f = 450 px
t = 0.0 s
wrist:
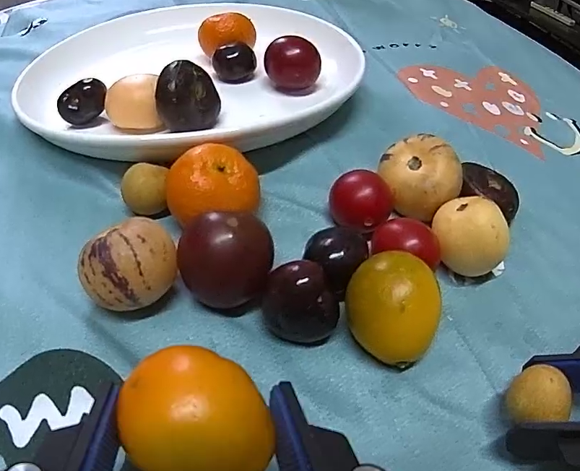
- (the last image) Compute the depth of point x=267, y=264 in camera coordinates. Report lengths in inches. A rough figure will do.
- Roughly 7 inches.
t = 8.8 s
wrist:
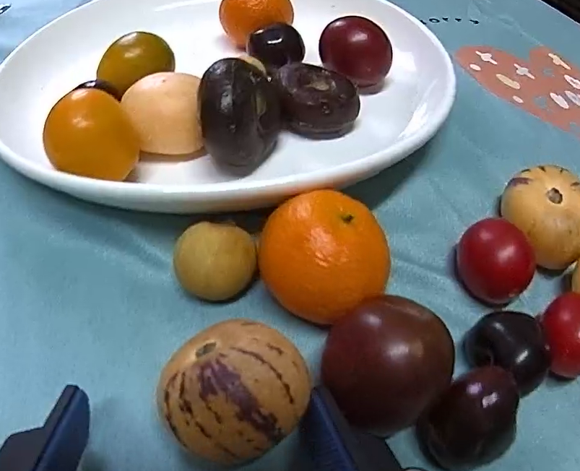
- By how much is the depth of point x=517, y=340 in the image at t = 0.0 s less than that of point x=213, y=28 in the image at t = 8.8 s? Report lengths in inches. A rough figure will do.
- 4 inches.
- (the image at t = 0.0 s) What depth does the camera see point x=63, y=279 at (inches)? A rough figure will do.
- Roughly 7 inches.
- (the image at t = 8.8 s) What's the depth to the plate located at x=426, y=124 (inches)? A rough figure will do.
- Roughly 7 inches.
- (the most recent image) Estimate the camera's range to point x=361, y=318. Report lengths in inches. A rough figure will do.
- Roughly 5 inches.
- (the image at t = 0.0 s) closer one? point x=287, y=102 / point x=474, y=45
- Point x=287, y=102.
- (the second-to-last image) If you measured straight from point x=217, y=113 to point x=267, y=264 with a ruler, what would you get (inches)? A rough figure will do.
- Roughly 5 inches.
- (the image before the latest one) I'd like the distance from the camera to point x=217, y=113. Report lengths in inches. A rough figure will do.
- Roughly 10 inches.
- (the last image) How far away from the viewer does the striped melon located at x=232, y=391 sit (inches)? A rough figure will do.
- Roughly 4 inches.
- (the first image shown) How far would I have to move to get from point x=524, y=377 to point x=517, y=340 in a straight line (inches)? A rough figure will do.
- Roughly 2 inches.
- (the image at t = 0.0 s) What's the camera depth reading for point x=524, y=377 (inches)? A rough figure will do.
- Roughly 5 inches.
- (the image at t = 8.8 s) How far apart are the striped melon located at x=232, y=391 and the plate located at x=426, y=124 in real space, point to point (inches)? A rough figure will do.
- Roughly 5 inches.
